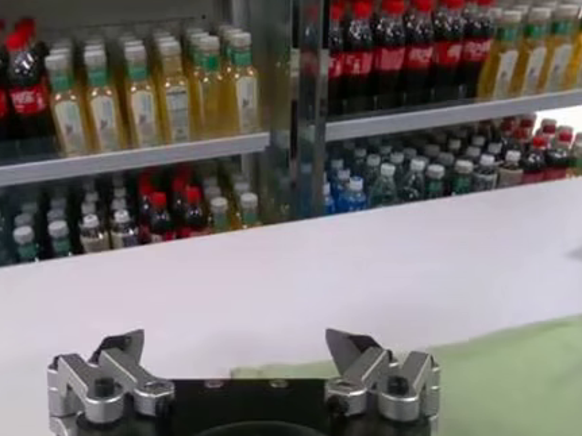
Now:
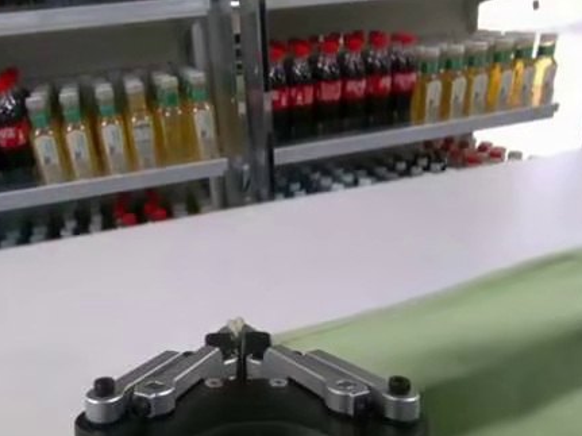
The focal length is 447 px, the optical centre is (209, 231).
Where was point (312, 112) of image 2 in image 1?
[368, 83]
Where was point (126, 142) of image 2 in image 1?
[157, 111]
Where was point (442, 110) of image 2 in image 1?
[514, 84]
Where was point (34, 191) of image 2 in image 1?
[53, 163]
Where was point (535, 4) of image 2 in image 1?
out of view
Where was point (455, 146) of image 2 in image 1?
[517, 124]
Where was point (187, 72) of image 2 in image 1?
[228, 30]
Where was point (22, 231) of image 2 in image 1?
[39, 204]
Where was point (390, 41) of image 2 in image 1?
[464, 1]
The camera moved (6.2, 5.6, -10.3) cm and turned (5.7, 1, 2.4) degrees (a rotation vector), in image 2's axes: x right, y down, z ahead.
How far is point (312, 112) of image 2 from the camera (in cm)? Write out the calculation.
Same point in image 1: (368, 83)
Lens distortion: small
Corrected for the turn = (368, 83) rotated by (-5.7, -1, -2.4) degrees = (350, 126)
Disparity in x = 350 - 312 = 38 px
Pixels from centre = 350 - 209 = 141 px
Depth = (focal length * move right - pixels from centre * move ahead) / disparity = (447 * 6.2 - 141 * (-10.3)) / 38 = (2771.4 - (-1452.3)) / 38 = 4223.7 / 38 = 111.1 cm
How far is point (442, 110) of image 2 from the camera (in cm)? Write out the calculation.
Same point in image 1: (514, 84)
Lens distortion: small
Corrected for the turn = (514, 84) rotated by (-5.7, -1, -2.4) degrees = (489, 121)
Disparity in x = 489 - 442 = 47 px
Pixels from centre = 489 - 209 = 280 px
Depth = (focal length * move right - pixels from centre * move ahead) / disparity = (447 * 6.2 - 280 * (-10.3)) / 47 = (2771.4 - (-2884)) / 47 = 5655.4 / 47 = 120.3 cm
